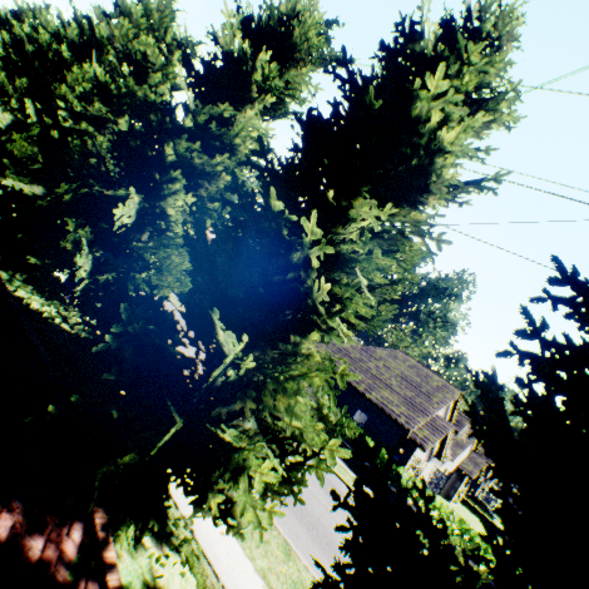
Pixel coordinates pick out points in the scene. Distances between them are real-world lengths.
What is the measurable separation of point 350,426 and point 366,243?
320cm

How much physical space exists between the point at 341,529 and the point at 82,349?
4.19m

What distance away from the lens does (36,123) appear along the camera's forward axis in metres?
16.3

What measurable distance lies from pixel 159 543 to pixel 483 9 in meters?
10.2

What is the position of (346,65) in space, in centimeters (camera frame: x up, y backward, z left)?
(398, -661, -90)

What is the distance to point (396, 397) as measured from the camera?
2659cm

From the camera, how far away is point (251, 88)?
9.88 m

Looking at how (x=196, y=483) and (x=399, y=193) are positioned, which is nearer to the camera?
(x=196, y=483)

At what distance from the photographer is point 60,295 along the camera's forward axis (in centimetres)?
960

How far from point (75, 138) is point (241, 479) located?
1309 centimetres

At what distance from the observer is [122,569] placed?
196 inches

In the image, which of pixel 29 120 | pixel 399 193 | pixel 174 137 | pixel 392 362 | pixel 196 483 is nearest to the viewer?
pixel 196 483

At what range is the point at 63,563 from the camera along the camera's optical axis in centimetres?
451

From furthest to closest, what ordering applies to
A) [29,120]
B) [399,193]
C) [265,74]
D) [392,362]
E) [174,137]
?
1. [392,362]
2. [29,120]
3. [265,74]
4. [174,137]
5. [399,193]

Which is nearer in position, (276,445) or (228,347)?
(228,347)

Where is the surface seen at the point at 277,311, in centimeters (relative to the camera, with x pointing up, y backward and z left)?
(-24, -631, 25)

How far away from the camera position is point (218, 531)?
835 cm

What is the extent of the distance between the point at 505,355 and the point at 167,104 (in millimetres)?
9083

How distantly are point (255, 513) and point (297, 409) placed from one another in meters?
1.51

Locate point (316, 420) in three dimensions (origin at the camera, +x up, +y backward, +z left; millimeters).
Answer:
(-2066, -6839, -384)

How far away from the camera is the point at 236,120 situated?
10440mm

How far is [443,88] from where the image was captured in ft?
17.4

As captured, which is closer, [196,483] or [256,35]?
[196,483]
